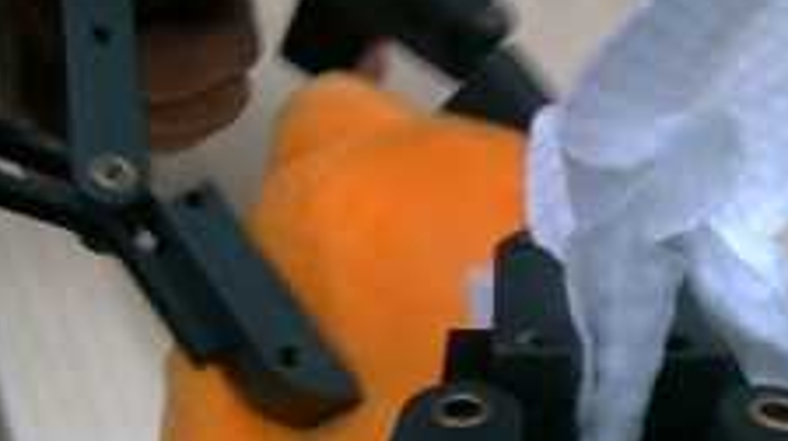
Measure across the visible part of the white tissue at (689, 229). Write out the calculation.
Actual span ≈ 3.3 cm
Opposite edges: (529, 218), (777, 235)
Span in the image = √((777 - 529)² + (235 - 218)²) = 249 px
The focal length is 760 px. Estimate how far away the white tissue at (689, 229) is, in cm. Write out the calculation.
Distance from the camera = focal length × actual span / span in the image = 760 × 3.3 / 249 = 10.1 cm
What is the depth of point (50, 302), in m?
0.226
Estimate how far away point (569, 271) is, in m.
0.090
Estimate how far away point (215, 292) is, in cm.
11.0
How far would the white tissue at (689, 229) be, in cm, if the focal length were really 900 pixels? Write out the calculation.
Distance from the camera = focal length × actual span / span in the image = 900 × 3.3 / 249 = 11.9 cm
